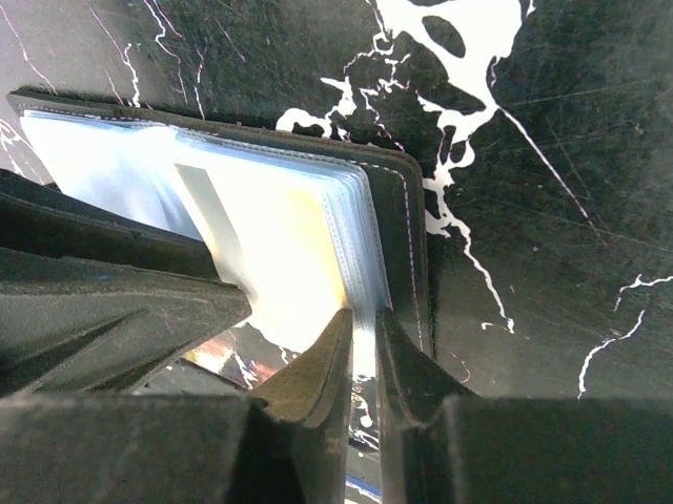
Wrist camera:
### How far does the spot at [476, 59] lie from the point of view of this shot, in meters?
0.085

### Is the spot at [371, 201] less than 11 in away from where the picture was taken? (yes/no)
Yes

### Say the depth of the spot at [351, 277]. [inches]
5.2

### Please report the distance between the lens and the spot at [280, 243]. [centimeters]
13.5

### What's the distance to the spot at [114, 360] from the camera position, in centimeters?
14.4

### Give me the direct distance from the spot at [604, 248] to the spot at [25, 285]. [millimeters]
137

